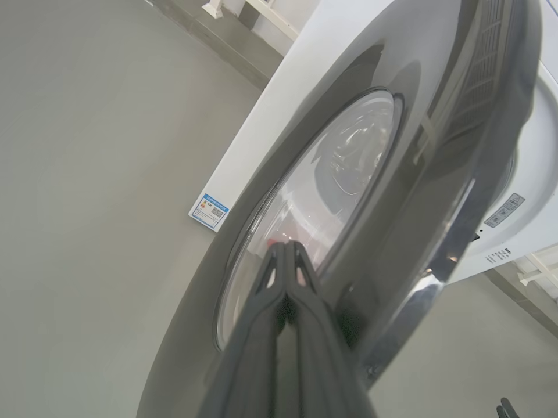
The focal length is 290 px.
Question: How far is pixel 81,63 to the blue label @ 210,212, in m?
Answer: The distance is about 0.678 meters.

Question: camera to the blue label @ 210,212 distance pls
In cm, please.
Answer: It's about 63.7 centimeters away.

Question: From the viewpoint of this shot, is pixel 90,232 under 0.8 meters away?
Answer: yes

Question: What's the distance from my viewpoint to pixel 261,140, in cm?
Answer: 49.2 centimeters or so.

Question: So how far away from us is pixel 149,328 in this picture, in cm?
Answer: The camera is 60.7 centimeters from pixel 149,328.

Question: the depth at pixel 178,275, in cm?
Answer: Looks like 70.4 centimeters.

